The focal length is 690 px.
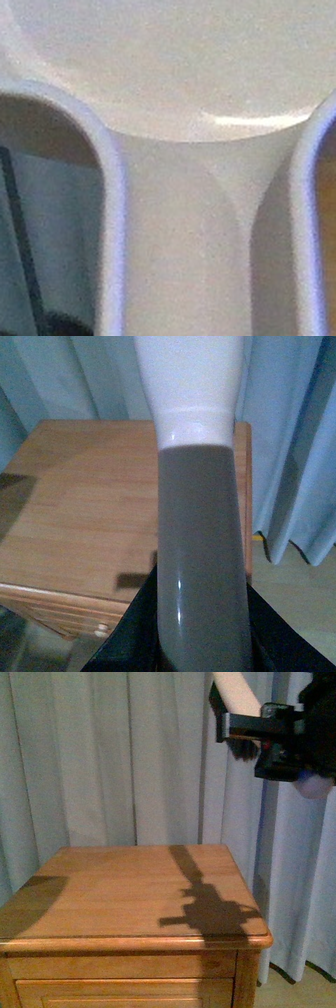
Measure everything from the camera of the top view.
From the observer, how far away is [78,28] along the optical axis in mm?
185

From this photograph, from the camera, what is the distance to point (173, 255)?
104 mm

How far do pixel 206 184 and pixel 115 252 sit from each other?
3.6 cm

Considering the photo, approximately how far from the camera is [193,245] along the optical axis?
0.107 metres

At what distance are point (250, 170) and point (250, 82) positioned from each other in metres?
0.061

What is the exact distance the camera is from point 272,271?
9.6 centimetres

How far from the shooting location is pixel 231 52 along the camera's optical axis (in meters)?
0.178

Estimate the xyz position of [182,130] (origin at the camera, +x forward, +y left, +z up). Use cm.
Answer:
(16.8, -0.3, 0.9)

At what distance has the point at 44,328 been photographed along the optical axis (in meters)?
0.910

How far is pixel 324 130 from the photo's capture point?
90 millimetres

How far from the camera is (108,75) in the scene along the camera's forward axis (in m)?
0.178

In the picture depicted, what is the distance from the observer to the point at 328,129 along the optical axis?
0.091 m

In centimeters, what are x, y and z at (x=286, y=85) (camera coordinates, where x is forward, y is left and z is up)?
(17.1, -2.8, 1.9)

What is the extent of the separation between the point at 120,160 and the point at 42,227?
70.5 cm

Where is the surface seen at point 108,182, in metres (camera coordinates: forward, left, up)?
(0.088, 0.008, -0.002)
